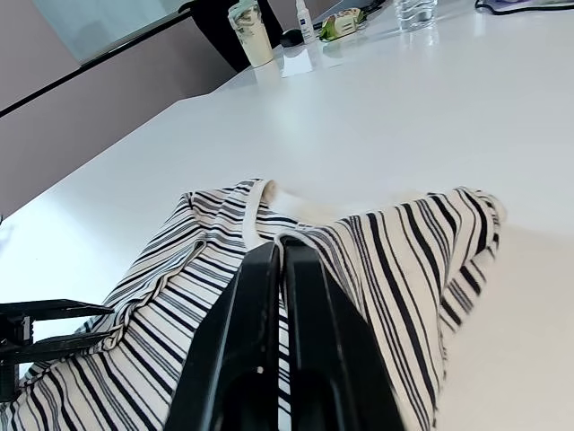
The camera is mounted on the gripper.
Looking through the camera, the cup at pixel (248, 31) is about 71.1 cm away.
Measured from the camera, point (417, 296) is 14.1 cm away.
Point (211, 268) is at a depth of 23.5 cm.
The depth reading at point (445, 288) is 14.5 cm.
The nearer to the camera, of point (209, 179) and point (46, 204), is point (209, 179).
